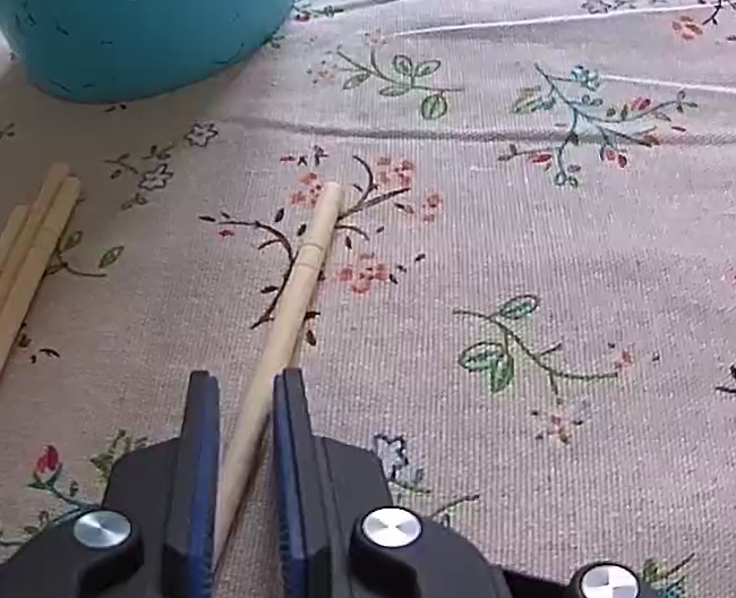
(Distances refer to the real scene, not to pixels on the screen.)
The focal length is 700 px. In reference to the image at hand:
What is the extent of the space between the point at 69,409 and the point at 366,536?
0.271 feet

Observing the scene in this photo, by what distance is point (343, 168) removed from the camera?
16.9 cm

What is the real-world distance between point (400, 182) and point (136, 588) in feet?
0.374

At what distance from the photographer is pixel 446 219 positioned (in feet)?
0.511

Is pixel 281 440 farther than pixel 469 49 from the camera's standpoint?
No

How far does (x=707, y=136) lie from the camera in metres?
0.161

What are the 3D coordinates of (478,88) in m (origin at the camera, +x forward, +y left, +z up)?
(0.180, -0.031, 0.055)

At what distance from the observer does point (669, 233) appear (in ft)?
0.477

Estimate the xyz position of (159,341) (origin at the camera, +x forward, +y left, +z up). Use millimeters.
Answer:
(144, 44, -9)

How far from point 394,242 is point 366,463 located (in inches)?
2.52

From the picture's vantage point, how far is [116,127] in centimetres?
18.8

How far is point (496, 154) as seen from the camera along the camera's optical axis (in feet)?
0.544

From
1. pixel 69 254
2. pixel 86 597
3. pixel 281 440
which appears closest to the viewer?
pixel 86 597

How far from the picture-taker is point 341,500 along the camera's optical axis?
0.092m

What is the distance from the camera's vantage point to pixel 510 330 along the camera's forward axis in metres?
0.137

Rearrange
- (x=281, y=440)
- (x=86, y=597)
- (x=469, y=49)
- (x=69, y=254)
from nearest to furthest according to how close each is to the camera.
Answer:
(x=86, y=597) < (x=281, y=440) < (x=69, y=254) < (x=469, y=49)

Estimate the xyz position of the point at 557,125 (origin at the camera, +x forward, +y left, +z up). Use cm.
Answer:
(16.8, -4.9, 4.2)

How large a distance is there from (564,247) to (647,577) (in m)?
0.071

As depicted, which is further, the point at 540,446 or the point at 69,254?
the point at 69,254

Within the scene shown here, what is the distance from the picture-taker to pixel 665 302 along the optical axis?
0.136 meters

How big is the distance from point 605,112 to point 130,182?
126mm

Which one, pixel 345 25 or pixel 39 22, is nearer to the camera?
pixel 39 22

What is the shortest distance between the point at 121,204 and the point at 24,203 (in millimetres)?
32
